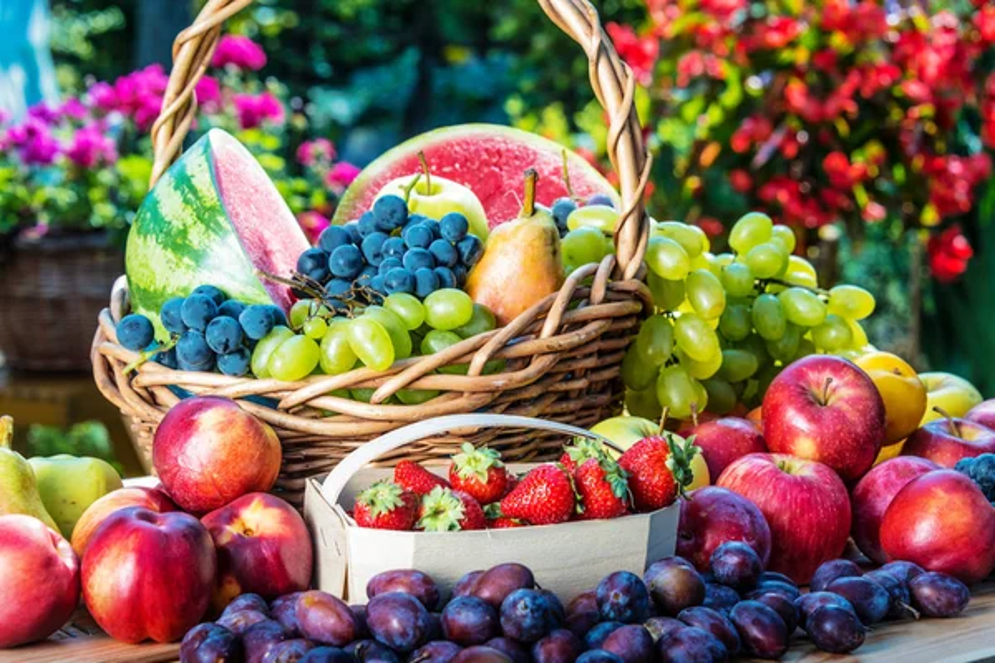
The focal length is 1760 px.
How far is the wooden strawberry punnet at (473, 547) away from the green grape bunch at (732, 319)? Straight line: 16 in.
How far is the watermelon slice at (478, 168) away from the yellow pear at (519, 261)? Straight line: 11 in.
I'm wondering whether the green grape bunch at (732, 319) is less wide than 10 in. yes
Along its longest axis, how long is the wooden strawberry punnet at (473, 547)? Somewhere around 7 in.
